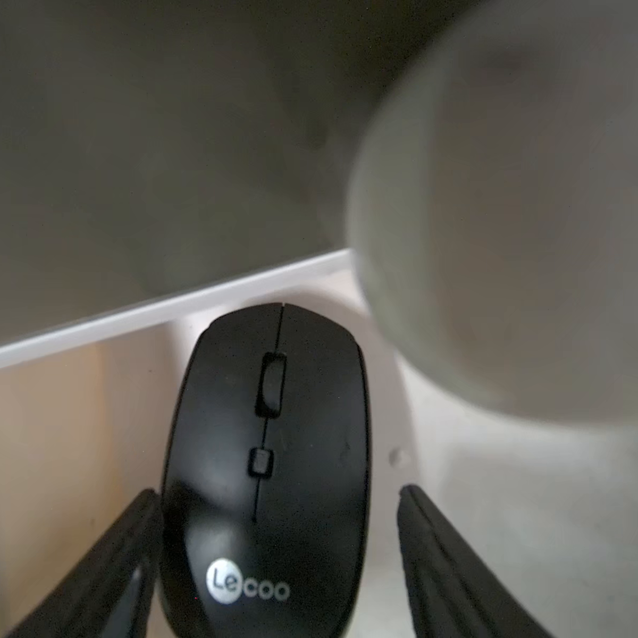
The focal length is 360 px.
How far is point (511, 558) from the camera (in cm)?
10.7
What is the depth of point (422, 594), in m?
0.08
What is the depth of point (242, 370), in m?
0.10
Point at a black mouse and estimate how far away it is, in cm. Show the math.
Location: (267, 453)
Edges: (164, 469), (369, 472)
Span in pixels = √((369 - 164)² + (472 - 469)²) = 205 px
True span ≈ 5.3 cm
Depth = focal length · true span / span in pixels = 360 · 5.3 / 205 = 9.3 cm
